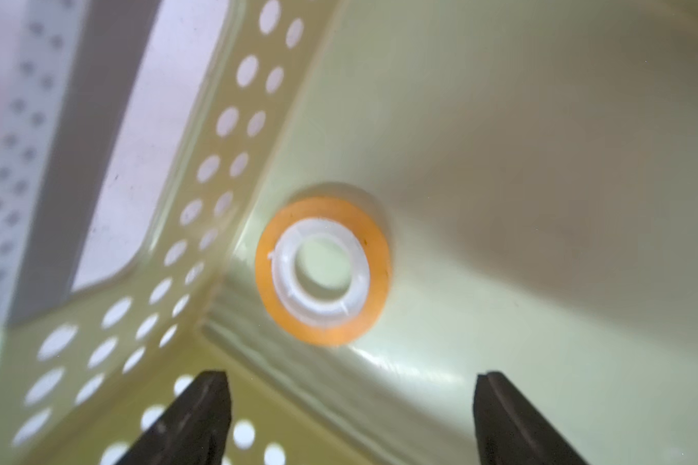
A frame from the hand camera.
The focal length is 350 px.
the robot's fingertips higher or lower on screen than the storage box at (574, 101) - Lower.
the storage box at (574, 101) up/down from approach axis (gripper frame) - Up by 0.06 metres.
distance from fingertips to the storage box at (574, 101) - 0.11 metres.
